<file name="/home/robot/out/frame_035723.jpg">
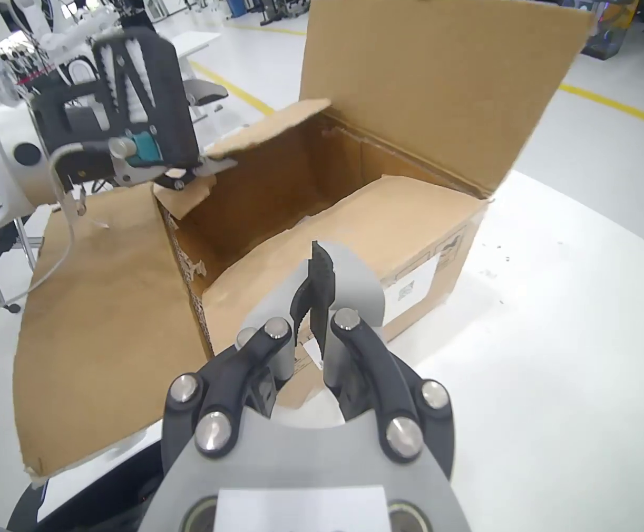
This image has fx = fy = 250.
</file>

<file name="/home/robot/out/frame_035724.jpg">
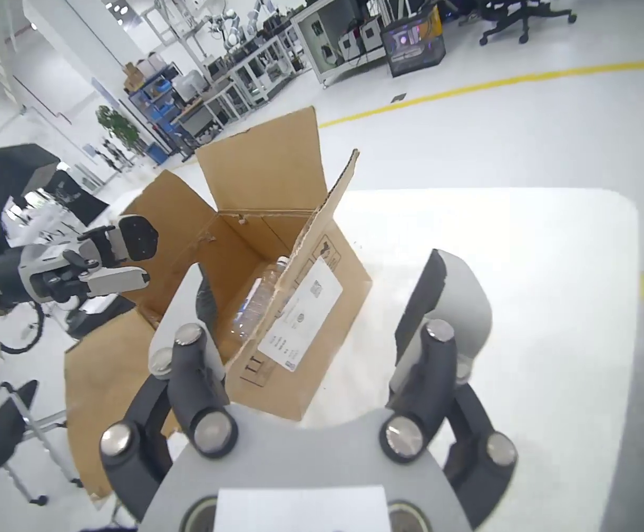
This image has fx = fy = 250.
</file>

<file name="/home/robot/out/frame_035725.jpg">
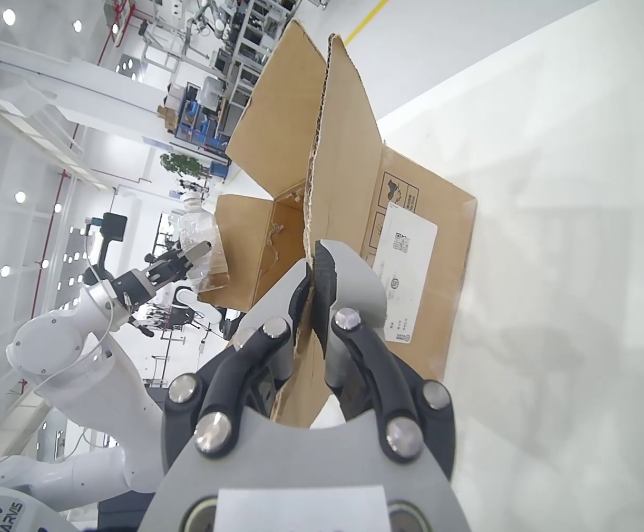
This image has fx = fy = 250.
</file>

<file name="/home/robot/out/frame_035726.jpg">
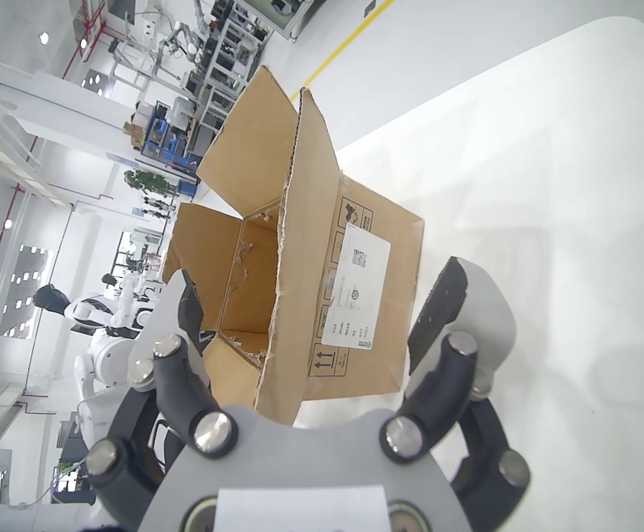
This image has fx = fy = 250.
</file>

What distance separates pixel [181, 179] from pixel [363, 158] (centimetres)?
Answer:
Roughly 722.3 cm.
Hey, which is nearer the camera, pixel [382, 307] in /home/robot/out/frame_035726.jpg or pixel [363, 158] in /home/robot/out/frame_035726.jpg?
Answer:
Should be pixel [382, 307] in /home/robot/out/frame_035726.jpg.
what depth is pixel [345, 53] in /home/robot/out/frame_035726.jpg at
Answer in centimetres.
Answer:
Roughly 191.0 cm.
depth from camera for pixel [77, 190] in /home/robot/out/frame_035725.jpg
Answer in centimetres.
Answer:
Roughly 676.3 cm.
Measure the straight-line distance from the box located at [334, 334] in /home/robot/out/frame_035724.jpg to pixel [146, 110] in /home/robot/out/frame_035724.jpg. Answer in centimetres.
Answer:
Somewhere around 714.4 cm.
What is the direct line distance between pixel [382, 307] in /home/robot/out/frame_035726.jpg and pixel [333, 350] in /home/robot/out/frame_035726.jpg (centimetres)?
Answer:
Somewhere around 8.0 cm.
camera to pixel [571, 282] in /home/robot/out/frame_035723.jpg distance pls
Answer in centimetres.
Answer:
Roughly 29.2 cm from the viewpoint.
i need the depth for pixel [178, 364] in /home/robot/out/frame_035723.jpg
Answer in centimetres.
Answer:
Its depth is about 16.1 cm.
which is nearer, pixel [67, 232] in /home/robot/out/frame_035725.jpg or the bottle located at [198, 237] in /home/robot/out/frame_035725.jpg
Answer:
The bottle located at [198, 237] in /home/robot/out/frame_035725.jpg is in front.
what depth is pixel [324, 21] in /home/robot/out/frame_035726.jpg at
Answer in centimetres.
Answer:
I'd say 238.1 cm.
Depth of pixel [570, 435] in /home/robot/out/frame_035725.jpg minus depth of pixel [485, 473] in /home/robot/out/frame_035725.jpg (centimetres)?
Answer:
I'd say -4.8 cm.
